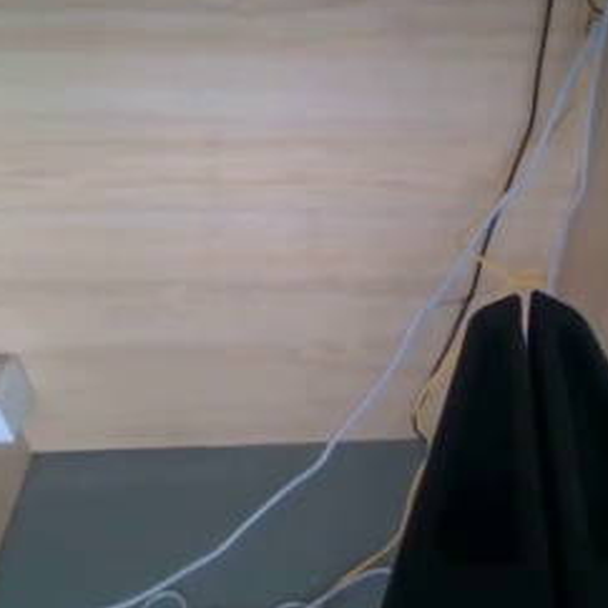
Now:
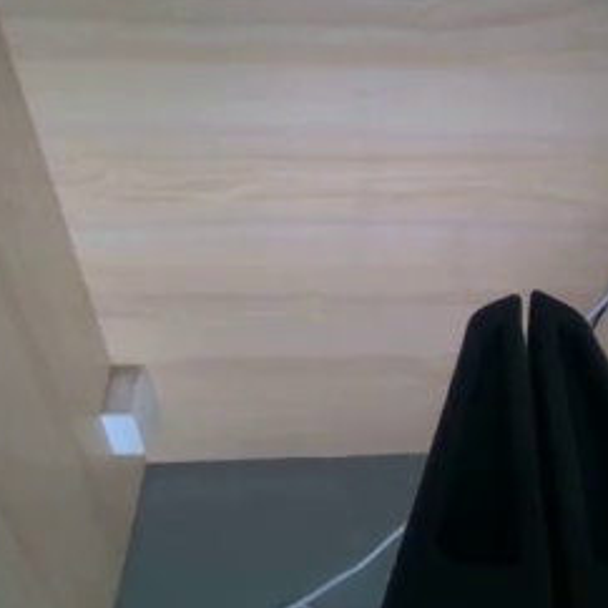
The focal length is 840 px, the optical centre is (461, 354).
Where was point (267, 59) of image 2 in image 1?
[87, 44]
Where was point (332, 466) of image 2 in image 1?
[220, 455]
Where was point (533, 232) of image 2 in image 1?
[388, 219]
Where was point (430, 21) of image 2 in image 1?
[246, 6]
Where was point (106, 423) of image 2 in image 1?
out of view
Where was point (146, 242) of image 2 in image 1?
out of view
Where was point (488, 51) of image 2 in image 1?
[310, 36]
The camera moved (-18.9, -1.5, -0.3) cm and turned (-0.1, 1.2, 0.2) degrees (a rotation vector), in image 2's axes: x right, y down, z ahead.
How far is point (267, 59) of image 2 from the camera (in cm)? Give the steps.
In image 1: (87, 44)
Lens distortion: small
Corrected for the turn = (87, 44) rotated by (0.1, -1.2, -0.2) degrees = (64, 41)
Parallax in x = 64 - 267 = -203 px
Pixels from centre = 64 - 461 = -397 px
Depth = (focal length × move right - pixels from centre × move ahead) / parallax = (840 × (-18.9) - (-397) × (-0.3)) / (-203) = (-15876 - 119.1) / (-203) = -15995.1 / (-203) = 78.8 cm
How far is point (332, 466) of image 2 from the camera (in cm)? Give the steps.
In image 1: (220, 455)
Lens distortion: small
Corrected for the turn = (220, 455) rotated by (0.1, -1.2, -0.2) degrees = (201, 455)
Parallax in x = 201 - 332 = -131 px
Pixels from centre = 201 - 461 = -260 px
Depth = (focal length × move right - pixels from centre × move ahead) / parallax = (840 × (-18.9) - (-260) × (-0.3)) / (-131) = (-15876 - 78) / (-131) = -15954 / (-131) = 121.8 cm
